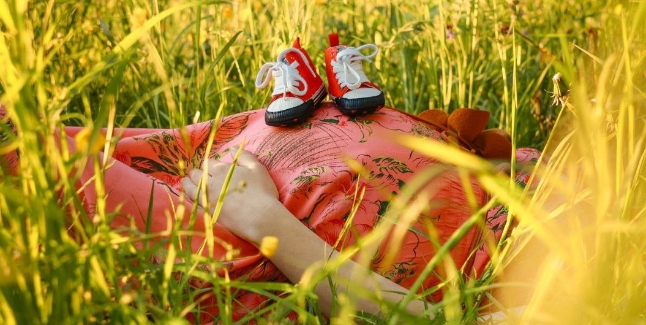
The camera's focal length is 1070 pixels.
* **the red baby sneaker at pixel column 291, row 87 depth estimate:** 119 centimetres
